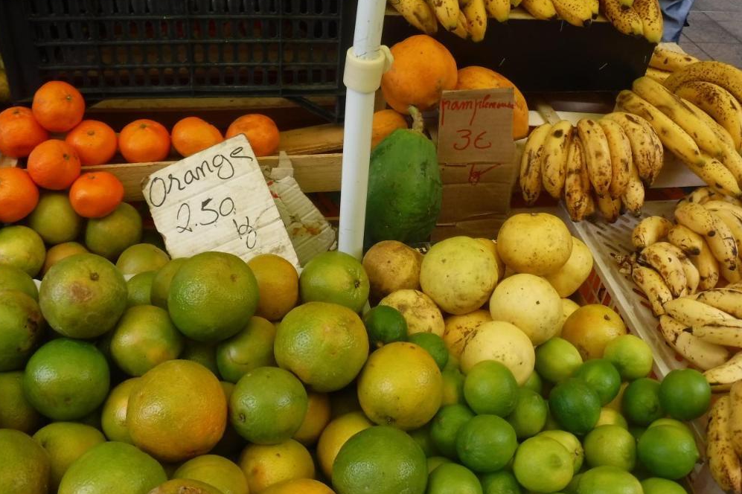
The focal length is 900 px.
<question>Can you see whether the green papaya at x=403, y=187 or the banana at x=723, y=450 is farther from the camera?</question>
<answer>the green papaya</answer>
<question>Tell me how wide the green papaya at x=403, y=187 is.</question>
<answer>approx. 0.091 meters</answer>
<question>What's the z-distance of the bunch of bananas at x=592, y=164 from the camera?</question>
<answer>approx. 1.201 meters</answer>
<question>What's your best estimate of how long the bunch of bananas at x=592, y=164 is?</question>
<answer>approx. 0.195 meters</answer>
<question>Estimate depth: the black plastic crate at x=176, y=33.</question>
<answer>approx. 1.139 meters</answer>
